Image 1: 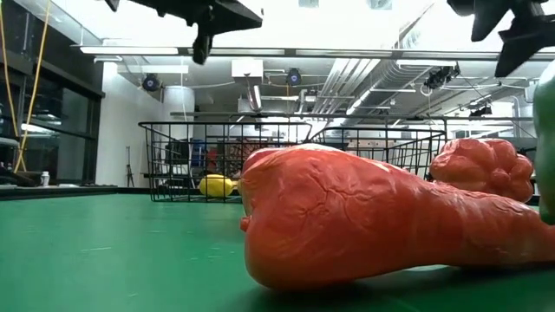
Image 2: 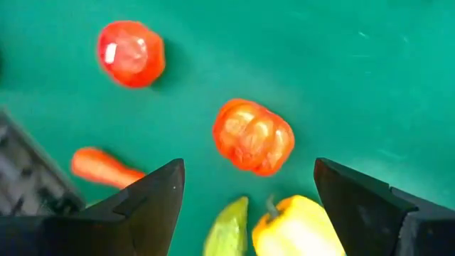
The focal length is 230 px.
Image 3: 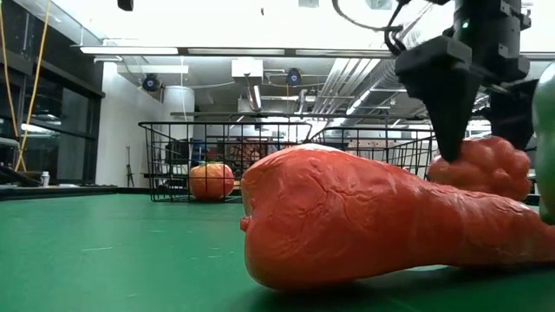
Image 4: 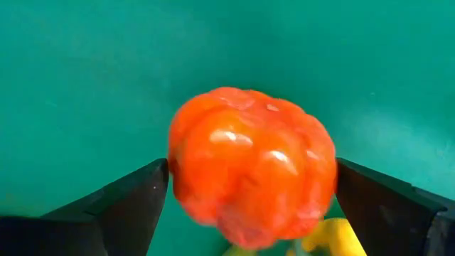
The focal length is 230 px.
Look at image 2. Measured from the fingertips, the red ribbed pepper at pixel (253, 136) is 9.6 cm away.
